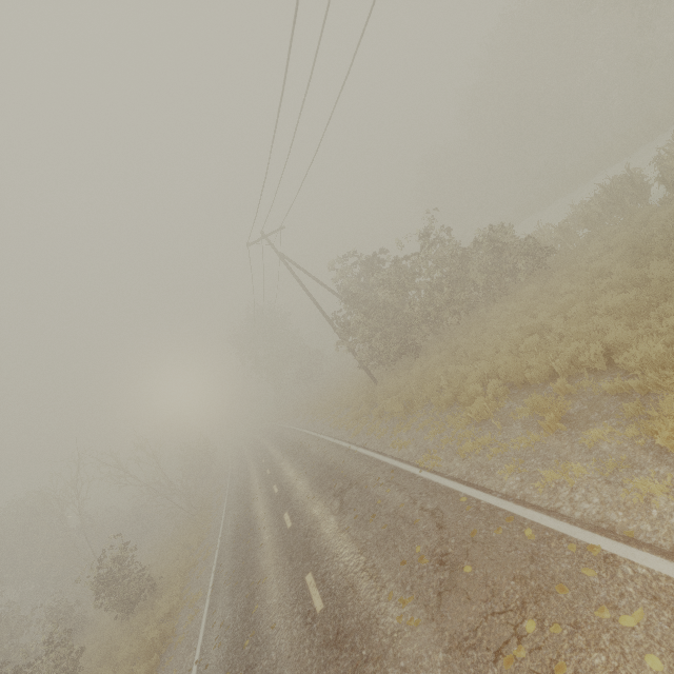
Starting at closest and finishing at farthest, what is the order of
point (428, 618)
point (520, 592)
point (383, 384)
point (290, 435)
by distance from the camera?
1. point (520, 592)
2. point (428, 618)
3. point (383, 384)
4. point (290, 435)

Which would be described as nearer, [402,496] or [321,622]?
[321,622]

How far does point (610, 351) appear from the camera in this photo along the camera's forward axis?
7.95 m

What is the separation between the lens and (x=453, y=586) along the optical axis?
515 centimetres

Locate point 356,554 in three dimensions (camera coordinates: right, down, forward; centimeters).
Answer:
(44, 486, 753)

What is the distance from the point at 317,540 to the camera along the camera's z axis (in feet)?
30.6

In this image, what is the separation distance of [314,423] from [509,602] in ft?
71.9

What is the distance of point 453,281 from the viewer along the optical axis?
17.1 metres

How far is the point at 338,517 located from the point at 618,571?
7.00 metres

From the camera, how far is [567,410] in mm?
6758

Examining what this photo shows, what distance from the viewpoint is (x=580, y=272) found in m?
11.9

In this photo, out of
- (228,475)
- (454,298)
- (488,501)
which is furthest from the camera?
(228,475)

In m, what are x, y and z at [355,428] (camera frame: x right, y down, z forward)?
(0.89, 4.41, 16.33)

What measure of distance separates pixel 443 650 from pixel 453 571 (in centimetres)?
113

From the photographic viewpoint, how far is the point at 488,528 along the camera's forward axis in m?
5.66

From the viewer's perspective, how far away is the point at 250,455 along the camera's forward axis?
34750mm

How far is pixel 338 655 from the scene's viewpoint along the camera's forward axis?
218 inches

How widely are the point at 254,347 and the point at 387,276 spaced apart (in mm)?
31358

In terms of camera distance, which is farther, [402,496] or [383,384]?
[383,384]

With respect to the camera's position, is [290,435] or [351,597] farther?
[290,435]

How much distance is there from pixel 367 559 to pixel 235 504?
53.3 ft
